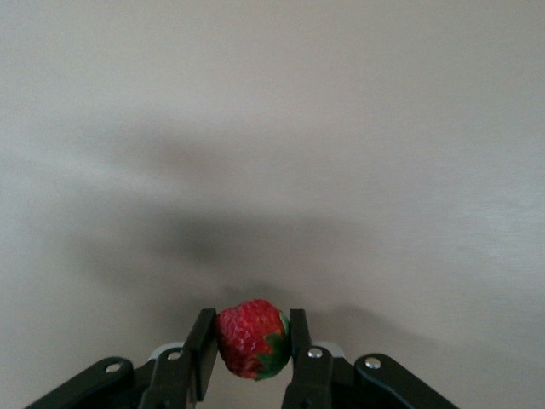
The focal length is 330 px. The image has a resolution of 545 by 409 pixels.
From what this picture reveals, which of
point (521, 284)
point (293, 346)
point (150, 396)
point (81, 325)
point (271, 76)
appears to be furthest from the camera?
point (81, 325)

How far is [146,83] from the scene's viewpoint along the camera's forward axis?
0.26 metres

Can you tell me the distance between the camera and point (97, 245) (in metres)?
0.27

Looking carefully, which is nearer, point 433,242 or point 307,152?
point 433,242

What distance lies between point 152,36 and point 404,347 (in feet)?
0.96

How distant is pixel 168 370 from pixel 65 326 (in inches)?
8.60

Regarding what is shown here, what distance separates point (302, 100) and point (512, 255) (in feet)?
0.52

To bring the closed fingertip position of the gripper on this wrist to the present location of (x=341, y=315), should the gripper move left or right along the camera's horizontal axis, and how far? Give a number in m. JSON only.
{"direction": "right", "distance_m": 0.053}

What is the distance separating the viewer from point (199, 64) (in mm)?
250

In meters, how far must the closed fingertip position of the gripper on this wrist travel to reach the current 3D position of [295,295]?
0.06

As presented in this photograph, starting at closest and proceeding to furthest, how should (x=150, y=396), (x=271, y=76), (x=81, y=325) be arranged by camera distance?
(x=150, y=396) → (x=271, y=76) → (x=81, y=325)

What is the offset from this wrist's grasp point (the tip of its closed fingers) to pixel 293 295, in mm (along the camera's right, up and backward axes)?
(23, 1, -54)

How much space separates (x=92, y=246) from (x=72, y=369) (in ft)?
0.33

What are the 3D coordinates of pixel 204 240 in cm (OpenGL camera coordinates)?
(-5.1, -2.5, -23.9)

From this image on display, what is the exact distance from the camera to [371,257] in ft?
0.68

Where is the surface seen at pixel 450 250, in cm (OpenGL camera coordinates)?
(10.3, -2.7, -19.3)

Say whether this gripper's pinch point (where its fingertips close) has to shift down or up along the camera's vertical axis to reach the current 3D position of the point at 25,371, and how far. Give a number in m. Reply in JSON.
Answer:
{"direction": "down", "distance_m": 0.082}

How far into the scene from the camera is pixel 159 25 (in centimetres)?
26.3

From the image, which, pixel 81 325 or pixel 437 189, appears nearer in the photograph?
pixel 437 189

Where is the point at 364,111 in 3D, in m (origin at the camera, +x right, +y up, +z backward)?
(0.058, 0.061, -0.213)

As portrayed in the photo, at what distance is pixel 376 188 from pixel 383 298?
0.07 metres

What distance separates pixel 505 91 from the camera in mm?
191

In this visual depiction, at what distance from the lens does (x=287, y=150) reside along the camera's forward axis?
8.90 inches

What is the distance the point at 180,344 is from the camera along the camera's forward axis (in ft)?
0.43

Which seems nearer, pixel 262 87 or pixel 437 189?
pixel 437 189

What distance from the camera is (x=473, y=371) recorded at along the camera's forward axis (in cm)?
18.5

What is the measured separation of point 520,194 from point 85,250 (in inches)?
12.21
